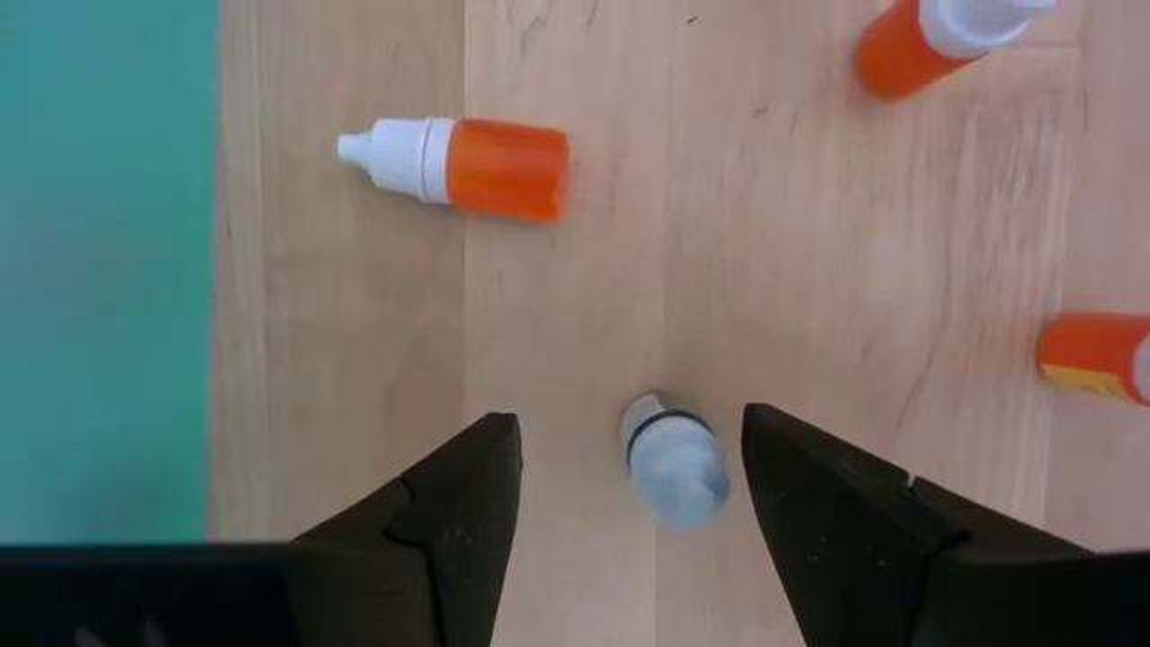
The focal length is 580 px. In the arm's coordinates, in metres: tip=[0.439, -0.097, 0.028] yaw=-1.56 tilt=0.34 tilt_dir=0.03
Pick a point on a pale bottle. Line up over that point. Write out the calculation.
Pale bottle: at (674, 460)
Spot straight below the gripper: (633, 426)
Error right in the image ≈ 0.006 m
Error up in the image ≈ -0.003 m
Image right, in the arm's axes = (cos(yaw), sin(yaw)) = (cos(-1.56), sin(-1.56)) = (0.011, -1.000)
Image up, in the arm's axes = (-sin(yaw), cos(yaw)) = (1.000, 0.011)
Move = error right × image right + error up × image up = 0.006 × (0.011, -1.000) + (-0.003) × (1.000, 0.011) = (-0.003, -0.006) m
Target = tip + move = (0.439, -0.097) + (-0.003, -0.006) = (0.436, -0.103) m
Length of the move = √((-0.003)² + (-0.006)²) = 0.007 m
Lined up before the move (within 0.02 m)? 0.007 < 0.02, so yes
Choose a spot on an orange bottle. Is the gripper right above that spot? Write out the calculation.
Orange bottle: at (459, 166)
Spot straight below the gripper: (633, 426)
Error right in the image ≈ -0.034 m
Error up in the image ≈ 0.051 m
Image right, in the arm's axes = (cos(yaw), sin(yaw)) = (cos(-1.56), sin(-1.56)) = (0.011, -1.000)
Image up, in the arm's axes = (-sin(yaw), cos(yaw)) = (1.000, 0.011)
Move = error right × image right + error up × image up = -0.034 × (0.011, -1.000) + 0.051 × (1.000, 0.011) = (0.051, 0.035) m
Target = tip + move = (0.439, -0.097) + (0.051, 0.035) = (0.490, -0.062) m
Length of the move = √(0.051² + 0.035²) = 0.062 m
Lined up (within 0.02 m)? 0.062 ≥ 0.02, so no
